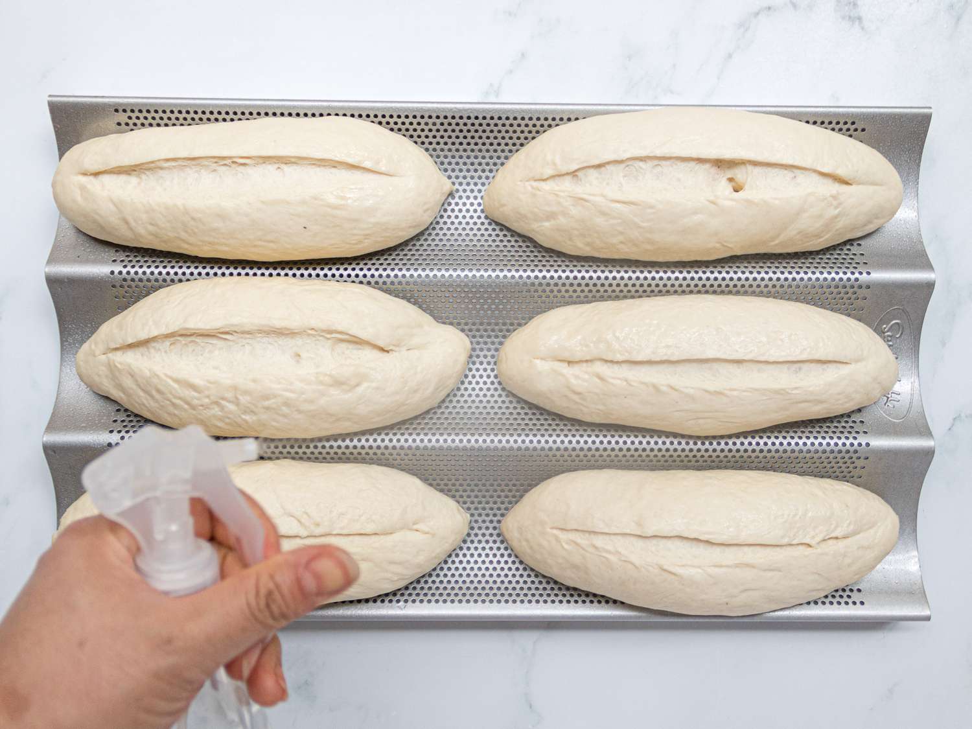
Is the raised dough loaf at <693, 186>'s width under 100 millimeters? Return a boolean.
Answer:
True
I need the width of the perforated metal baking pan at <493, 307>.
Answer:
249 millimeters, roughly.
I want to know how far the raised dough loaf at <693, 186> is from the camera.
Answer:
Roughly 409 millimeters.
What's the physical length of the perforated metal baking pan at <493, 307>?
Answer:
426 millimeters end to end.
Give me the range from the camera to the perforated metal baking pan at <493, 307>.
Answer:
It's roughly 432 millimeters from the lens.
